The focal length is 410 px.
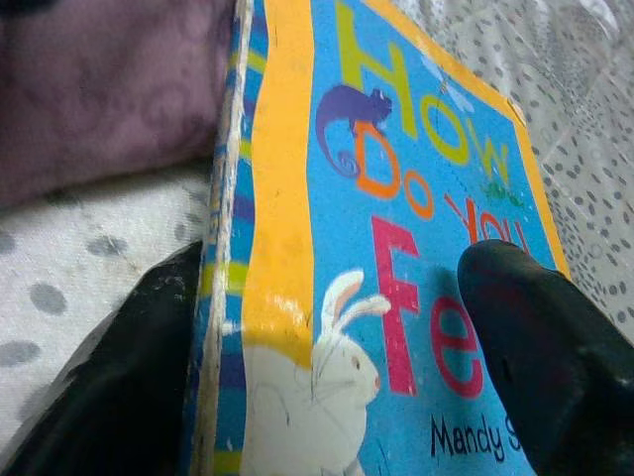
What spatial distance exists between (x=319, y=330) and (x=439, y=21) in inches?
8.21

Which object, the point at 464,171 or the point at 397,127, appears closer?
the point at 397,127

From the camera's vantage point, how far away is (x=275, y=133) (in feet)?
0.298

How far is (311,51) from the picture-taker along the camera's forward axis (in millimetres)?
113

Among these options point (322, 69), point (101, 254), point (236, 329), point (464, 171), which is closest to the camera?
point (236, 329)

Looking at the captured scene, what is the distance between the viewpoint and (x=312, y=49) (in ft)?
0.372

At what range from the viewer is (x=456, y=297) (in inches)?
4.50

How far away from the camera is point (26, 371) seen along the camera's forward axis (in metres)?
0.076

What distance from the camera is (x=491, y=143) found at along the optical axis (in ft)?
0.587

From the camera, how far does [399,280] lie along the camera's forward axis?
0.335ft

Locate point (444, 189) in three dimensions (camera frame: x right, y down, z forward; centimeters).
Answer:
(4.2, -1.6, 13.4)

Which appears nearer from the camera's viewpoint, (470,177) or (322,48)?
(322,48)

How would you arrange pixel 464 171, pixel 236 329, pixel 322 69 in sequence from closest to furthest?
1. pixel 236 329
2. pixel 322 69
3. pixel 464 171

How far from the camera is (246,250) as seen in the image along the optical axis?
0.240 feet

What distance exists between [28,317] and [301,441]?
6.0cm

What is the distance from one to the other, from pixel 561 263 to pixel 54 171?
191mm

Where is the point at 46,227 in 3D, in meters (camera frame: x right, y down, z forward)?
(-0.060, -0.002, 0.088)

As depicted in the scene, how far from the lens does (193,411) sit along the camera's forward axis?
6.2 cm

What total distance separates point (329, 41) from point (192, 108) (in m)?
0.052

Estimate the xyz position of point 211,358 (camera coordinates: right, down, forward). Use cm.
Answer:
(-1.7, 1.9, 6.3)

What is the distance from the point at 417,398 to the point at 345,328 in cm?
2.7

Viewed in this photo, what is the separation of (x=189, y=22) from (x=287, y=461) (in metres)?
0.090

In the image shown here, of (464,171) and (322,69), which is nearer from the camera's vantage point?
(322,69)
